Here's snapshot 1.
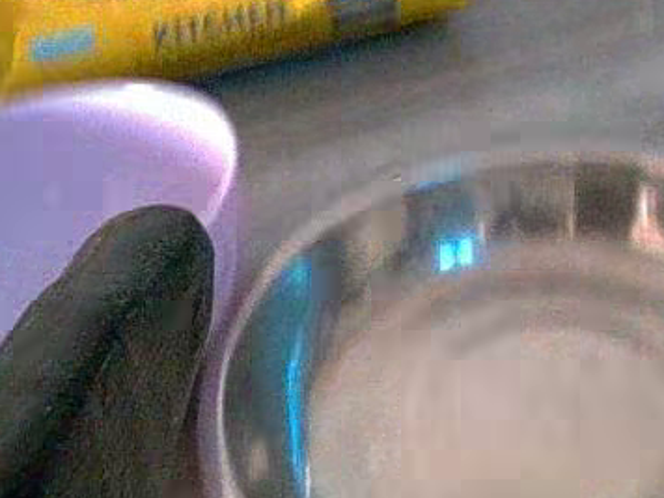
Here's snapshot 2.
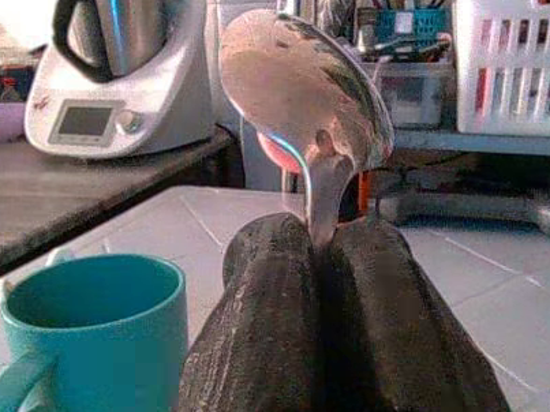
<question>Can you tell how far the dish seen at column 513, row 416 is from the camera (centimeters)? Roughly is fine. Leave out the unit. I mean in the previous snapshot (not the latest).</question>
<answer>18</answer>
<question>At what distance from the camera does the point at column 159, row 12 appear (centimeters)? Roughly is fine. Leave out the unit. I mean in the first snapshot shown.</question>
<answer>34</answer>
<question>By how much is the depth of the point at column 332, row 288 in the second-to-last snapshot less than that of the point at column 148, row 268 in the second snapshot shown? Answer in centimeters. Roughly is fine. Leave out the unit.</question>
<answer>9</answer>
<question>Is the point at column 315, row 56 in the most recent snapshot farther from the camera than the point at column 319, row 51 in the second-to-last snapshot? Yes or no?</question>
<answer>no</answer>
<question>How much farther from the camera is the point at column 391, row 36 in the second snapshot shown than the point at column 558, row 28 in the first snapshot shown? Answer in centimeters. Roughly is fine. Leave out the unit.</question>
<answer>49</answer>
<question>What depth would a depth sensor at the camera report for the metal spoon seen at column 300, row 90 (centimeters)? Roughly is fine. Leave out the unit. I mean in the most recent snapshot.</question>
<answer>12</answer>
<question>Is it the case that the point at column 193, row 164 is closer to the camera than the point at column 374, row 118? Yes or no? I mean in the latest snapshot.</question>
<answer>no</answer>
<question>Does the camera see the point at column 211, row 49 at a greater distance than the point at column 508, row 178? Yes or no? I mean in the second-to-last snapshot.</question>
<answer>yes</answer>
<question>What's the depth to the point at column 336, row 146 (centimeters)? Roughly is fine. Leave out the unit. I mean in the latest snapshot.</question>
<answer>12</answer>
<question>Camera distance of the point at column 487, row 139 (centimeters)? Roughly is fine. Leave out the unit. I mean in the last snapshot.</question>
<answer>63</answer>
